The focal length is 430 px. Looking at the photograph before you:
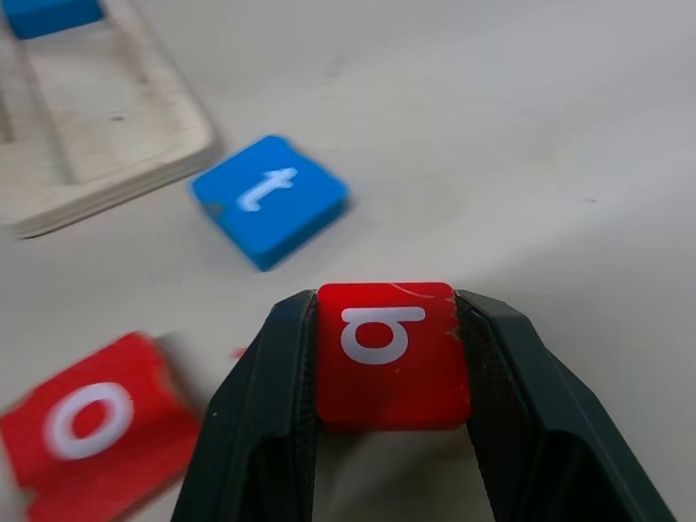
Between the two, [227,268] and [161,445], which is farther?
[227,268]

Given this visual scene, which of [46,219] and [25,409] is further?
[46,219]

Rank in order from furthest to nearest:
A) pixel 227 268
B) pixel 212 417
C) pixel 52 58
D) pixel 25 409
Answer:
pixel 52 58 → pixel 227 268 → pixel 25 409 → pixel 212 417

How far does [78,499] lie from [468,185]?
0.380 ft

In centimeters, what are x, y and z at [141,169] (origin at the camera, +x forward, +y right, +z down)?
(12.6, -5.9, -2.7)

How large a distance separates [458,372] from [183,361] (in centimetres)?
6.1

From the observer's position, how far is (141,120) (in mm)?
140

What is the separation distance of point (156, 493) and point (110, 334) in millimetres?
39

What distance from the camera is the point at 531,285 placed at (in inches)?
4.27

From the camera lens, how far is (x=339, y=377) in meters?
0.09

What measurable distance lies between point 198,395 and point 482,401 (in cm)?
6.0

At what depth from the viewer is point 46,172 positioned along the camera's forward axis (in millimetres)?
127

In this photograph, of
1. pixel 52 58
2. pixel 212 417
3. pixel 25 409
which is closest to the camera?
pixel 212 417

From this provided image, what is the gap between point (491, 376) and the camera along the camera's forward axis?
2.87 inches

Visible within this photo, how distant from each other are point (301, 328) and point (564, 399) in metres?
0.04

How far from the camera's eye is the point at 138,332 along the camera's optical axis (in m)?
0.09

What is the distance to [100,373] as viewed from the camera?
0.285 ft

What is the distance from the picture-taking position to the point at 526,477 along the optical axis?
6.3 centimetres

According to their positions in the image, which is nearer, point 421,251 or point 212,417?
point 212,417

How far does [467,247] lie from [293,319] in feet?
0.18

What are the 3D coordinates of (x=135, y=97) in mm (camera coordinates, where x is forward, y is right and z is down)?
(147, -71, -56)

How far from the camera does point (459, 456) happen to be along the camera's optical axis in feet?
0.29

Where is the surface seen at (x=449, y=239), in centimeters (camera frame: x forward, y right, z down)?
(11.4, 2.8, -0.6)
